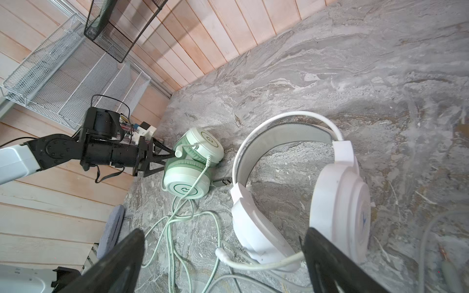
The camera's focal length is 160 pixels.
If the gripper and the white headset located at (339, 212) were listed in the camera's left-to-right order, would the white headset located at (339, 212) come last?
Yes.
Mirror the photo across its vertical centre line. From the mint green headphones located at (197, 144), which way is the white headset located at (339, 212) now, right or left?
Left.
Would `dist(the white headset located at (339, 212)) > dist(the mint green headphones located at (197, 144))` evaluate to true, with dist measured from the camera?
No.
